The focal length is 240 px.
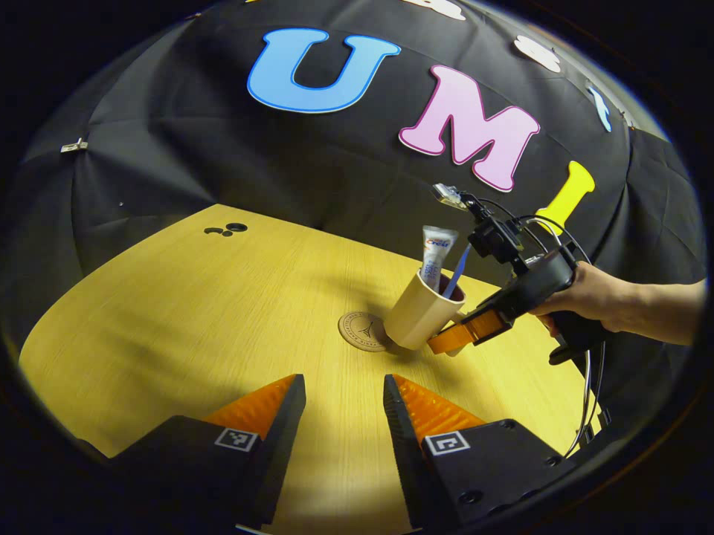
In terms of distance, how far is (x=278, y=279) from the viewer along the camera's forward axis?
0.40m

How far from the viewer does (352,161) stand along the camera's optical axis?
0.53 metres

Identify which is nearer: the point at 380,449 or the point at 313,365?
the point at 380,449

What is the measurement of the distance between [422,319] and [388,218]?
1.398 feet

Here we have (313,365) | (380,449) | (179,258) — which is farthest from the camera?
(179,258)

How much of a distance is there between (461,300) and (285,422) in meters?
0.26

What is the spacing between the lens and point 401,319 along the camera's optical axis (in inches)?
11.94

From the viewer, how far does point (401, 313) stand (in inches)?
12.06

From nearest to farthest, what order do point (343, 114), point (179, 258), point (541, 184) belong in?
point (179, 258) < point (343, 114) < point (541, 184)

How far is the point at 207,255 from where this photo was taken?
0.38m

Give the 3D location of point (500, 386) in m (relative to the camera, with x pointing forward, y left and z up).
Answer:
(0.313, -0.253, -0.233)

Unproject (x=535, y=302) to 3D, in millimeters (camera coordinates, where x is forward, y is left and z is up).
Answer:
(173, -164, -35)

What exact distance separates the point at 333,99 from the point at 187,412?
655mm

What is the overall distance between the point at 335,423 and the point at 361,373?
0.290ft

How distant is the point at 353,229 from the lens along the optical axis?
2.196 ft

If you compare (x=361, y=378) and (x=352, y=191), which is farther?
(x=352, y=191)

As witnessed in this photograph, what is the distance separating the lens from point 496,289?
0.76 metres

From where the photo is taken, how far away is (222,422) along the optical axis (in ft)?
0.24

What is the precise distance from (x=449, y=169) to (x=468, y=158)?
0.215 ft

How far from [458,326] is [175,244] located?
50.2 centimetres

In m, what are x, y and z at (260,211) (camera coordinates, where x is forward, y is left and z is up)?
(0.621, 0.271, 0.182)

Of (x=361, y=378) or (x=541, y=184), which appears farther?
(x=541, y=184)

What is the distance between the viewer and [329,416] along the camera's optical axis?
0.674ft
